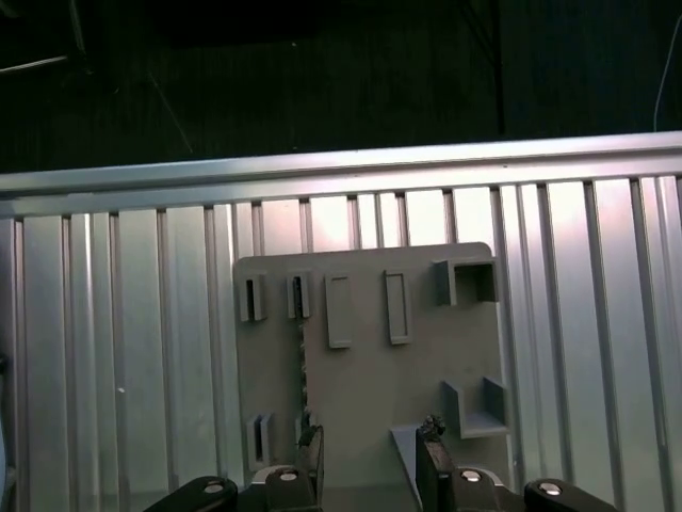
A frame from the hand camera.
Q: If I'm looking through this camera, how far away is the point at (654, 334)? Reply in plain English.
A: Seen from the camera, the point at (654, 334) lies at a depth of 343 millimetres.
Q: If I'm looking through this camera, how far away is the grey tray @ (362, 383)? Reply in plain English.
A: Seen from the camera, the grey tray @ (362, 383) lies at a depth of 334 millimetres.
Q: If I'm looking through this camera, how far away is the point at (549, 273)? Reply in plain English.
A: Seen from the camera, the point at (549, 273) lies at a depth of 349 millimetres.
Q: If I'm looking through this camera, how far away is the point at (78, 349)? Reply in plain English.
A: Seen from the camera, the point at (78, 349) lies at a depth of 340 millimetres.
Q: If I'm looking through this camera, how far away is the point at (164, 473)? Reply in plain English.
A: Seen from the camera, the point at (164, 473) lies at a depth of 335 millimetres.
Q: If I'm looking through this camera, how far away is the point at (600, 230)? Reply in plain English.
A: Seen from the camera, the point at (600, 230) lies at a depth of 349 millimetres.
